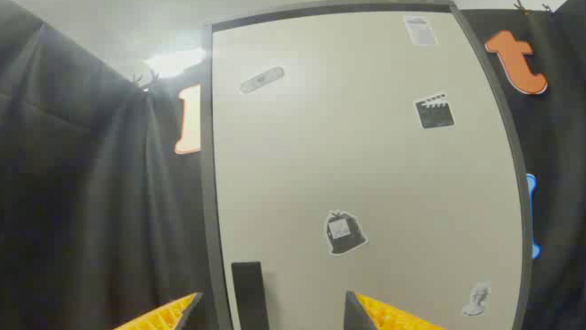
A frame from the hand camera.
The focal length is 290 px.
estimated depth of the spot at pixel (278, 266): 27.4cm
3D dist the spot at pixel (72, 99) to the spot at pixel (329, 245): 85.3cm
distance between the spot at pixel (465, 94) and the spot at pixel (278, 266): 29.5cm
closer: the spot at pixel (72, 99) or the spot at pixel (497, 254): the spot at pixel (497, 254)
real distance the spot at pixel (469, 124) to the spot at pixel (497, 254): 16.2cm
